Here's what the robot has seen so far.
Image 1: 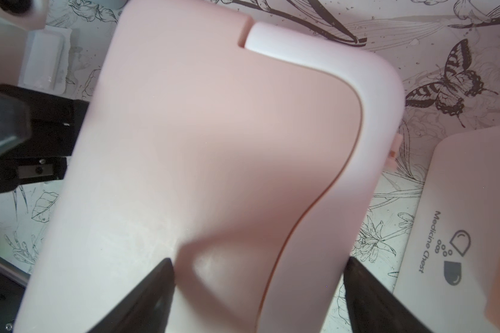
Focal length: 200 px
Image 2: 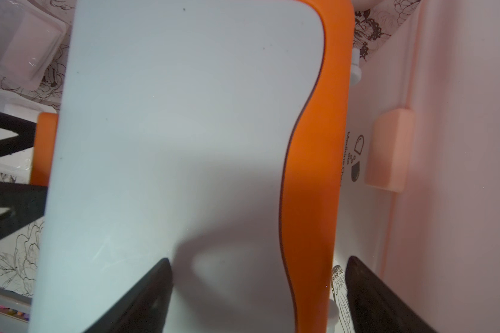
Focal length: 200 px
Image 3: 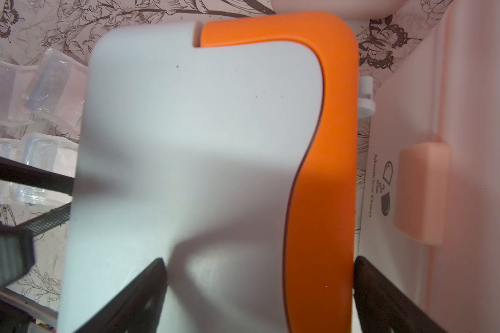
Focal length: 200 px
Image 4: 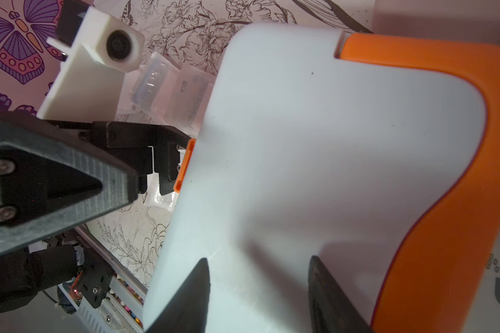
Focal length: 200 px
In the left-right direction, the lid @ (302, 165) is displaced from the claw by 0.022 m to the right.
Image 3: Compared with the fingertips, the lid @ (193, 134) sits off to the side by 0.032 m to the left.
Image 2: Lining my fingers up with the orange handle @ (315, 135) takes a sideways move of 0.026 m to the right.
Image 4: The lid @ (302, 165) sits 0.105 m from the camera.
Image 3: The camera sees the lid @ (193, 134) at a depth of 0.097 m.
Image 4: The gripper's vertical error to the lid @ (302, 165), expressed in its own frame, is 0.037 m up.
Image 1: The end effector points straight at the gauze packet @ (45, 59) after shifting 0.313 m to the left and 0.072 m up.
